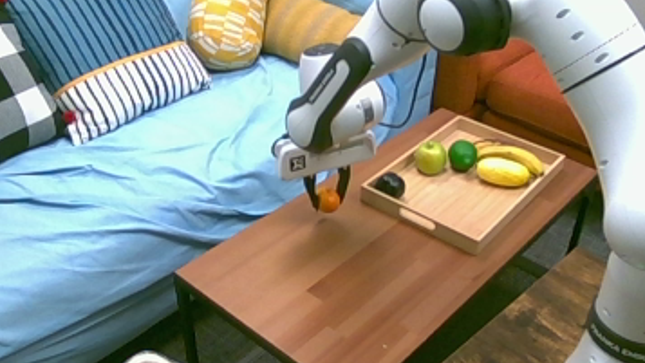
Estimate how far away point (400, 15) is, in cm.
99.5
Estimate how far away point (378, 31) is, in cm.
102.6
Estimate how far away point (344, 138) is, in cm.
119.2
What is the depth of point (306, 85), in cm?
125.9
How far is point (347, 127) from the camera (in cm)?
118.4
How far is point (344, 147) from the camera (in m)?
1.374
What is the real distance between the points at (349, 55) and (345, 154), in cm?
35.6
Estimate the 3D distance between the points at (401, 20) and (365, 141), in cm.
40.8
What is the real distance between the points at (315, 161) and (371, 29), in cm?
38.6
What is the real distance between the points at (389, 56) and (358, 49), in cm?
4.6
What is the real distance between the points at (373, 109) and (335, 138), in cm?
9.1
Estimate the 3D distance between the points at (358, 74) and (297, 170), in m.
0.352
